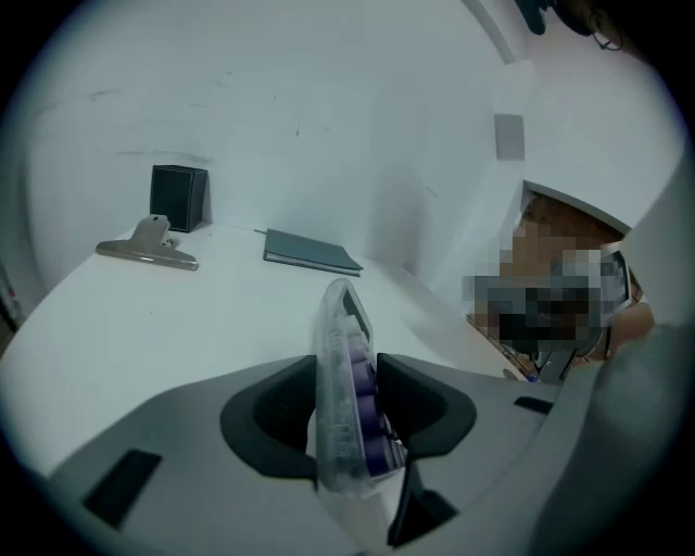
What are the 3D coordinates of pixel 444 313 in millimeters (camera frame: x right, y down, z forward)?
(283, 106, 438)

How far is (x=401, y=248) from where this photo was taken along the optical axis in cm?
63.6

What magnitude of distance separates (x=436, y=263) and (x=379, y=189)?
20.26 inches

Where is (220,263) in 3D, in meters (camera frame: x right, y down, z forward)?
(-0.213, -0.023, 0.234)

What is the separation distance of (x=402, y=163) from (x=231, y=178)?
1.600 feet

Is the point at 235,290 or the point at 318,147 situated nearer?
the point at 235,290

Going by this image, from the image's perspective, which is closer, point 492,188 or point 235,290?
point 235,290

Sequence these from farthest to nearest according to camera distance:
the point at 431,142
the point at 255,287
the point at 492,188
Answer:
the point at 492,188 → the point at 431,142 → the point at 255,287

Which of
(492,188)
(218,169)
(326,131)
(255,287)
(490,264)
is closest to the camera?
(255,287)

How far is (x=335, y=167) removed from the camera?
1.283ft

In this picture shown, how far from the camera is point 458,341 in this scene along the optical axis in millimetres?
321

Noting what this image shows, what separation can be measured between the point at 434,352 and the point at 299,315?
23.8 cm

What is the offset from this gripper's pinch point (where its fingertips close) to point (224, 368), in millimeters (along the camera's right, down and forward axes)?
(-118, 28, 4)

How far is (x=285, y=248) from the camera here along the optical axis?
34.3cm

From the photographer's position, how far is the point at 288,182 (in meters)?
0.37

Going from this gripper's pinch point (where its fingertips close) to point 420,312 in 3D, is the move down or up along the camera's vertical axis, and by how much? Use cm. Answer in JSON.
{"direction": "down", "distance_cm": 3.1}

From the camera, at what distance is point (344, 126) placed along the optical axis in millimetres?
337

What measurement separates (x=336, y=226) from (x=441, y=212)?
18.56 inches

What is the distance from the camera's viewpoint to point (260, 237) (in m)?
0.38

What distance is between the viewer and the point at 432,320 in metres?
0.36

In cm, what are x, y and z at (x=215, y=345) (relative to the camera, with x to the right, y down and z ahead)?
(-12.9, 6.7, 12.7)

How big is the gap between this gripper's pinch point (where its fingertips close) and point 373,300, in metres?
0.23

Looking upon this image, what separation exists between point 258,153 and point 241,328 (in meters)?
0.39

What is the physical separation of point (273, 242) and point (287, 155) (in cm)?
22.0

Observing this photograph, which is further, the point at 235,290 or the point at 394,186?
the point at 394,186

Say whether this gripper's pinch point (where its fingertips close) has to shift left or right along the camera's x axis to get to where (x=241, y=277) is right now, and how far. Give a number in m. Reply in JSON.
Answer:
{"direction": "left", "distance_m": 0.174}

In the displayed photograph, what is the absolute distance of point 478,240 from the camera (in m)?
0.70
